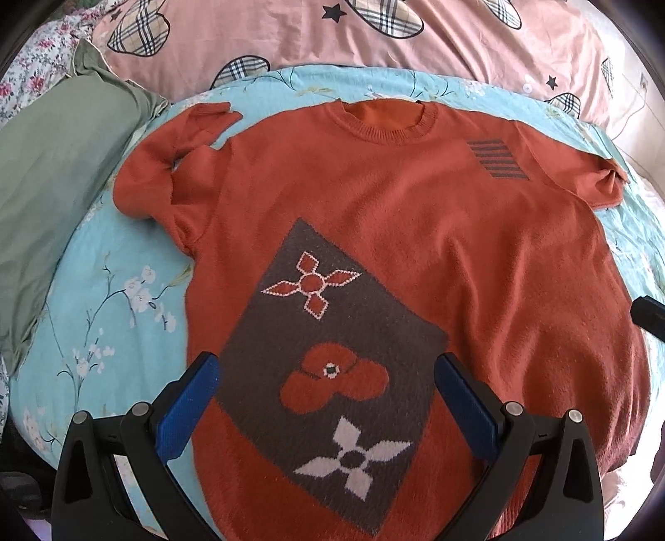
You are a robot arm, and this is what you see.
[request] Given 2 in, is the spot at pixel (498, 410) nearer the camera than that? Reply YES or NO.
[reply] NO.
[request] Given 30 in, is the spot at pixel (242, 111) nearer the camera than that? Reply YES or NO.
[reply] YES.
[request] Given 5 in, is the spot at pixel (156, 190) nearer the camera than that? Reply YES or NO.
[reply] NO.
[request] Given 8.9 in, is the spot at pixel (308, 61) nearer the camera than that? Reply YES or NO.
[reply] NO.
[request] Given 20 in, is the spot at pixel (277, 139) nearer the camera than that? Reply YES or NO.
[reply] YES.
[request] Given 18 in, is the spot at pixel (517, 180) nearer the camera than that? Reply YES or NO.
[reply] YES.
